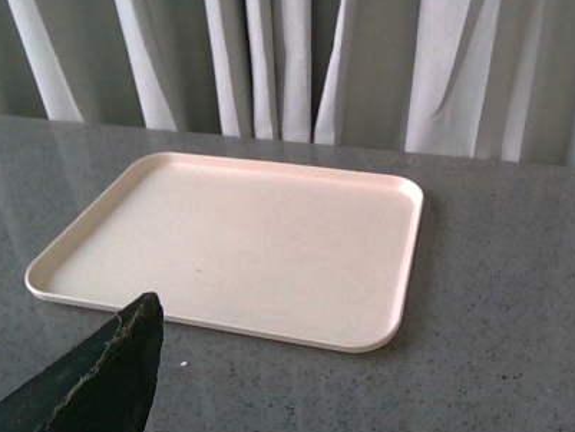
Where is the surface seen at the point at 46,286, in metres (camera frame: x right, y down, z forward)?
(-0.194, 0.056, 0.491)

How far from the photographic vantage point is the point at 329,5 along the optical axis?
569mm

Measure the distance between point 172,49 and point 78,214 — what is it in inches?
8.75

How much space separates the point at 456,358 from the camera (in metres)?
0.40

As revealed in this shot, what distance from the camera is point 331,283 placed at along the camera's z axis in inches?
18.40

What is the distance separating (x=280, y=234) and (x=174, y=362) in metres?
0.16

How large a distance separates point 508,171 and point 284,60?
0.890 ft

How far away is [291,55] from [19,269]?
1.077 feet

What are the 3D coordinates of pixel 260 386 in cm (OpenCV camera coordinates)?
(-1.7, 11.4, 39.2)

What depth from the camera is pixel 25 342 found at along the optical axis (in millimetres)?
445

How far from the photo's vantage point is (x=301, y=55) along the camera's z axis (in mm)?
599

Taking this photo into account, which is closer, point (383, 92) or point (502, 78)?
point (502, 78)

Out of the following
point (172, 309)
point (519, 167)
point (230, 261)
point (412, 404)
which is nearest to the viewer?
point (412, 404)

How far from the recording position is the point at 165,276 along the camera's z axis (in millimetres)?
490

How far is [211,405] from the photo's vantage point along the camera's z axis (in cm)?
38.4

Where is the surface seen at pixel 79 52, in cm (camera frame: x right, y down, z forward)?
(-24.9, -19.8, 70.9)

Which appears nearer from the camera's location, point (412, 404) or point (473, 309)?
point (412, 404)

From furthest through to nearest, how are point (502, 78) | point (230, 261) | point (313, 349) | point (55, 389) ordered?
point (502, 78) → point (230, 261) → point (313, 349) → point (55, 389)

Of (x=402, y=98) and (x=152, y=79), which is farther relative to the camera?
(x=152, y=79)

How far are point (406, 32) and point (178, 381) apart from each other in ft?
1.31

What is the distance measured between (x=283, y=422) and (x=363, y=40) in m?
0.39

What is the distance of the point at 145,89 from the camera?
2.285 ft

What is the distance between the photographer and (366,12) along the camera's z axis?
56.2cm
